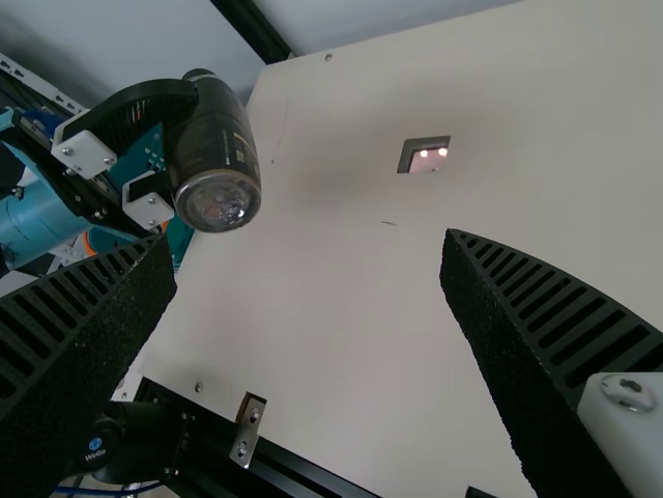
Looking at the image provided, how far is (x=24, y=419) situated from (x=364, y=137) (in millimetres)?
552

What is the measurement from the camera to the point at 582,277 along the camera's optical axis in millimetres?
365

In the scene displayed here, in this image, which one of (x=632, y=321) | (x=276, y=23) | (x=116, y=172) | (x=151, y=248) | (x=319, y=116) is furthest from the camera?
(x=116, y=172)

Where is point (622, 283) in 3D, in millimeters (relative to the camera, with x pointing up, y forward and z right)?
(-30, 347, 250)

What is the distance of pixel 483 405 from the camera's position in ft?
1.216

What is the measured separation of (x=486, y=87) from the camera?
19.53 inches

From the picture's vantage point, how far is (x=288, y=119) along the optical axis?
68.7cm

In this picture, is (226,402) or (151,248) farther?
(226,402)

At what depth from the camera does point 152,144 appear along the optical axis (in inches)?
35.86

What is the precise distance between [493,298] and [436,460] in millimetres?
347

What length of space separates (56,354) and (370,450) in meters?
0.396

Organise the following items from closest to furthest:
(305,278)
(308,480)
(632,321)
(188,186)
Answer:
(632,321) → (188,186) → (308,480) → (305,278)

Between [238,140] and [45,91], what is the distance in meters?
1.079

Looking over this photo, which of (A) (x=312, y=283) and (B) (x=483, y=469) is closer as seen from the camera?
(B) (x=483, y=469)

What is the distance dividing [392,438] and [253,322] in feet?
0.804

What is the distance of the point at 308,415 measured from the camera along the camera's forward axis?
46.1cm

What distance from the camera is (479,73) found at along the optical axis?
0.510 metres

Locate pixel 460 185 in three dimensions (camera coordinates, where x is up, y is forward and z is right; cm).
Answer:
(7.3, 46.5, 14.7)

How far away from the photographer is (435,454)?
0.377 m

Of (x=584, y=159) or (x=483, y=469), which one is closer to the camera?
(x=483, y=469)

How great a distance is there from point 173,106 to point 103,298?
0.269 metres

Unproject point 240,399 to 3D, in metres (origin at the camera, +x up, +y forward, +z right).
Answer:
(-0.194, 0.520, -0.117)

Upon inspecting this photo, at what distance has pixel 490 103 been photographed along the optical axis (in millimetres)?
484
